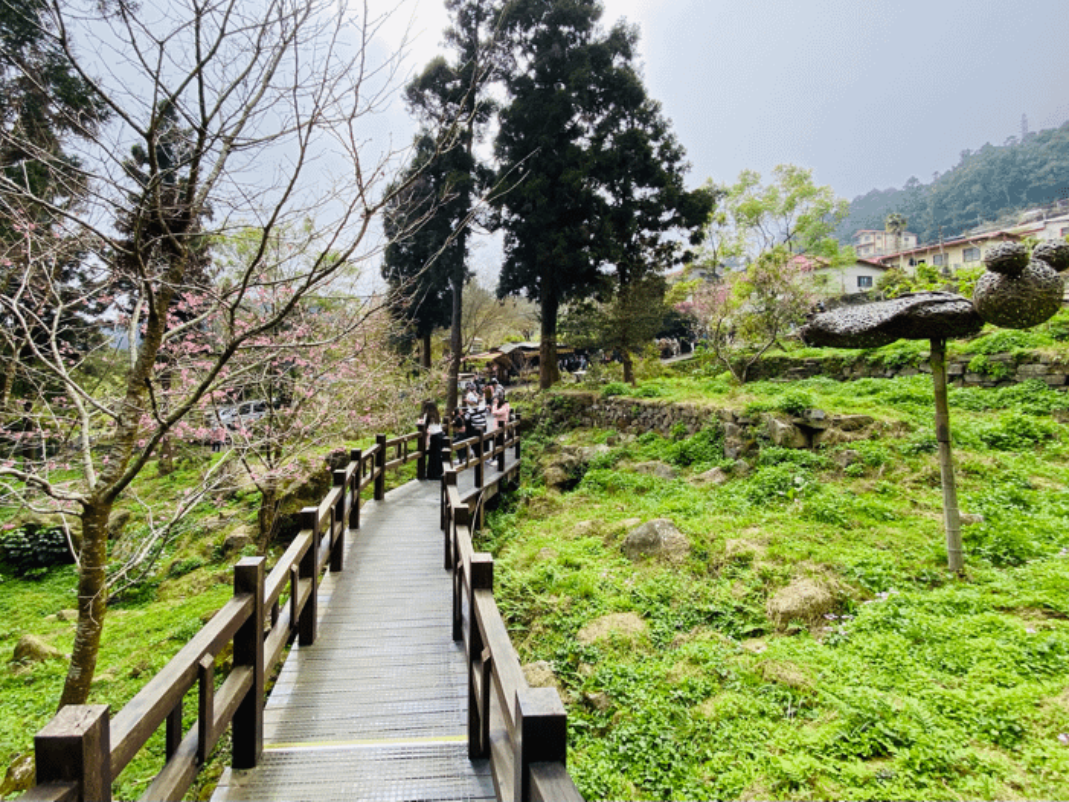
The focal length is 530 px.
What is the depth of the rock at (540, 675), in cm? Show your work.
Edge pixels: (523, 673), (555, 673)
Actual span ≈ 25.1 cm
Span in the image = 555 - 523 = 32 px
Depth = focal length · actual span / span in the image = 530 · 25.1 / 32 = 415.7 cm
